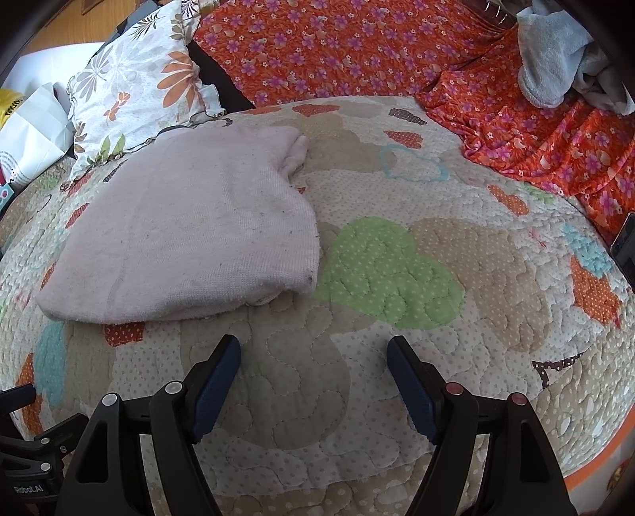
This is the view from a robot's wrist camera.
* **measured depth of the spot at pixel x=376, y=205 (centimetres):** 19.6
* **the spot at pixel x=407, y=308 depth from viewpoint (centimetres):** 13.1
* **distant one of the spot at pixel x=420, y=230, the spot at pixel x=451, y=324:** spot at pixel x=420, y=230
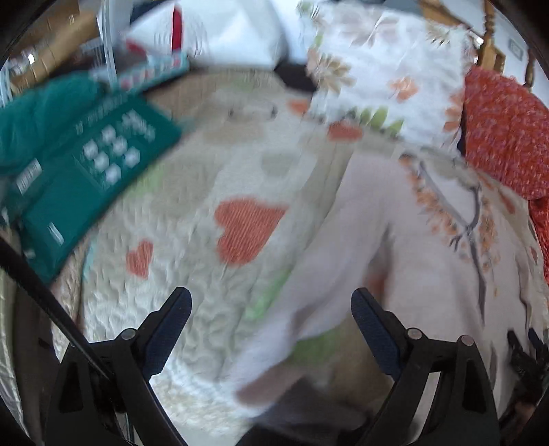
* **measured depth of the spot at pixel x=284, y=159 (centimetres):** 29.2
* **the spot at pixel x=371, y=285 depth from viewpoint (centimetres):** 18.5
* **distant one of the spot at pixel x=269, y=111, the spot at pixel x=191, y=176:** spot at pixel x=269, y=111
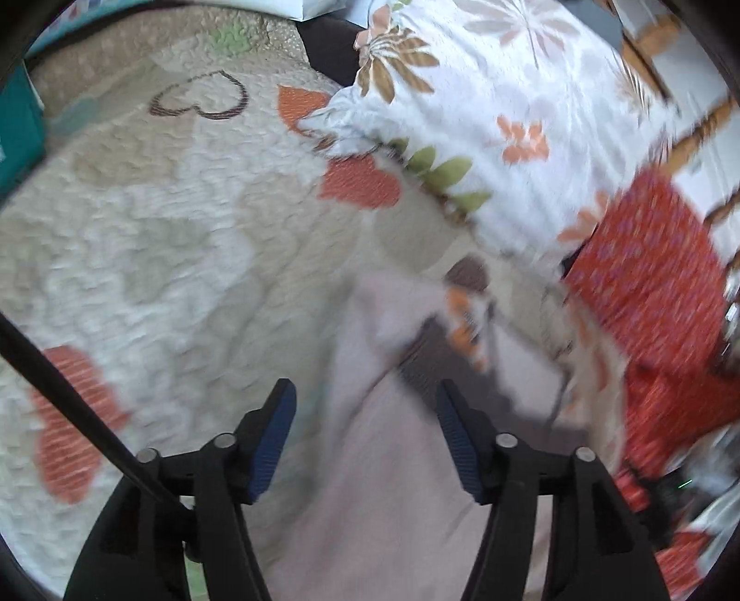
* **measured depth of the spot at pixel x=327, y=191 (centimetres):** 24.1
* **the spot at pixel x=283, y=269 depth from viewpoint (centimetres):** 19.5
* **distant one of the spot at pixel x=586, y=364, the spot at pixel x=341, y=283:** spot at pixel x=586, y=364
